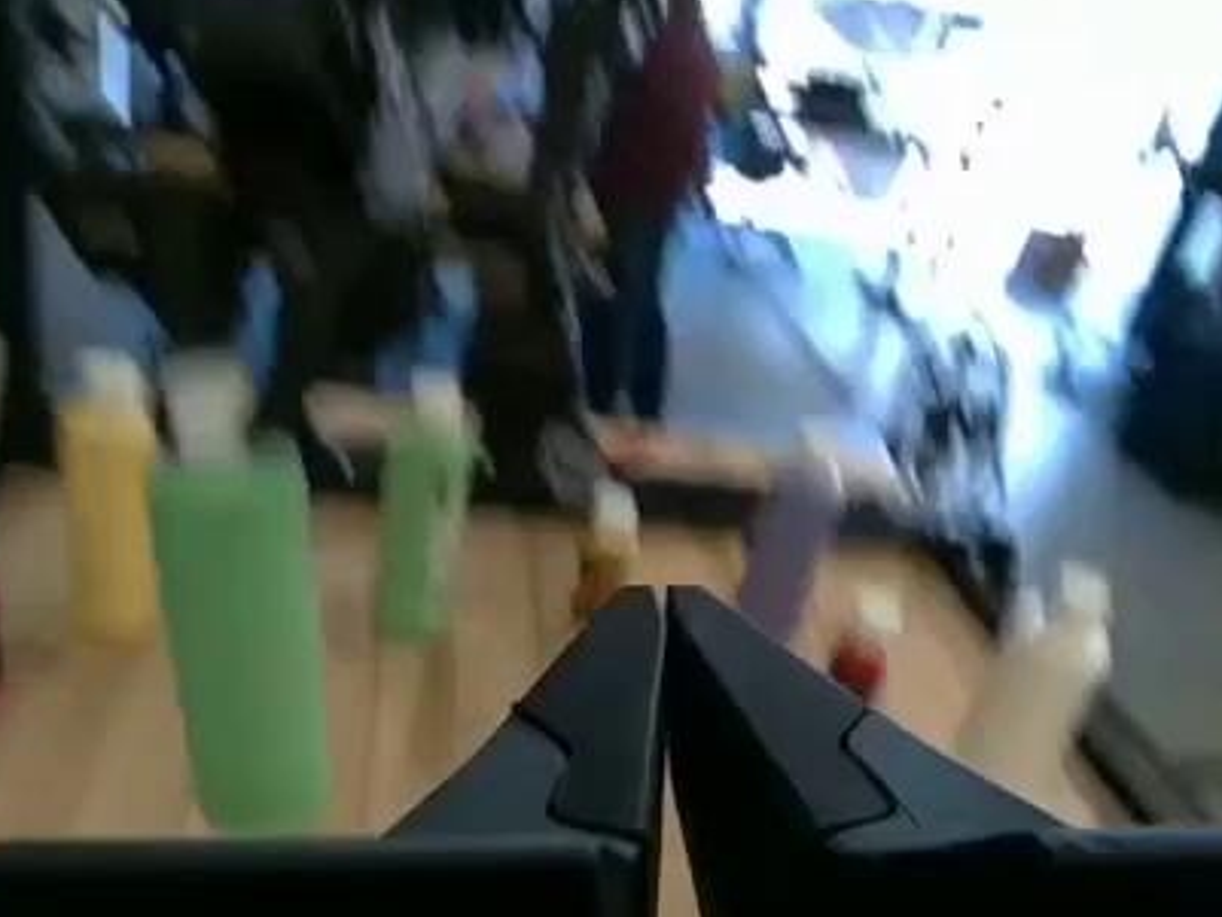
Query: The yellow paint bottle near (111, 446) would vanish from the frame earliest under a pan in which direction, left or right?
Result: Right
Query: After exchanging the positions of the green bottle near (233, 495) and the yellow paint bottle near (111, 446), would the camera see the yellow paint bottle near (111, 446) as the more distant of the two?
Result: No
